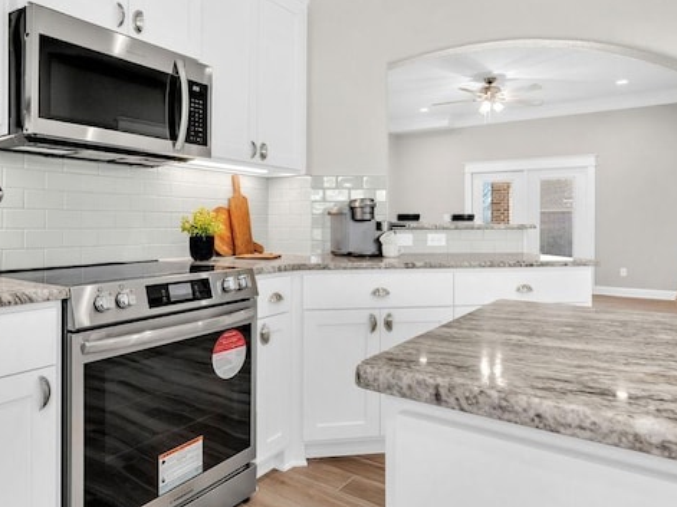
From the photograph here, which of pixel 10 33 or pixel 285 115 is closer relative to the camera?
pixel 10 33

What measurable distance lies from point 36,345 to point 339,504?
4.44ft

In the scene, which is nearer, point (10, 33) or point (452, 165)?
point (10, 33)

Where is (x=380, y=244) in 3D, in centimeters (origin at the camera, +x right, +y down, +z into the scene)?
(23, -5, 301)

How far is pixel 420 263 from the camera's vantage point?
2569mm

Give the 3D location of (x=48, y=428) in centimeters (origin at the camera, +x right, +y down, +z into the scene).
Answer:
(-79, 48, 137)

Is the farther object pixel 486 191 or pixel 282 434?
pixel 486 191

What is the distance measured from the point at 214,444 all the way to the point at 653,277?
7417 mm

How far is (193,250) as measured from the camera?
2379 mm

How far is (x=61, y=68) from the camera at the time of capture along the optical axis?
65.7 inches

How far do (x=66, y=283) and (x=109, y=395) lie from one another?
35 centimetres

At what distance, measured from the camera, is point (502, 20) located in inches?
132

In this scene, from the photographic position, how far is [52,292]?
135 cm

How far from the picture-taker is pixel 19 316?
4.23 feet

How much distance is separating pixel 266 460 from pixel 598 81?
6472 mm

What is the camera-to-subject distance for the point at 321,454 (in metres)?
2.53

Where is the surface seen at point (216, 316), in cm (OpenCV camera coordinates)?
(-44, 23, 186)

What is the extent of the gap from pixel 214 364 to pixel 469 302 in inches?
53.4

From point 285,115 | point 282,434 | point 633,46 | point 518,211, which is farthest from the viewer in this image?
point 518,211

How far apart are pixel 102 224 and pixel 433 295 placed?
1.57 metres

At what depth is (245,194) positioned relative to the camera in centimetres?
298

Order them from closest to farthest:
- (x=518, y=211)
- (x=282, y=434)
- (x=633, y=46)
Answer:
(x=282, y=434) < (x=633, y=46) < (x=518, y=211)

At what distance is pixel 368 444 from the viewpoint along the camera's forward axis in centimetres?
259
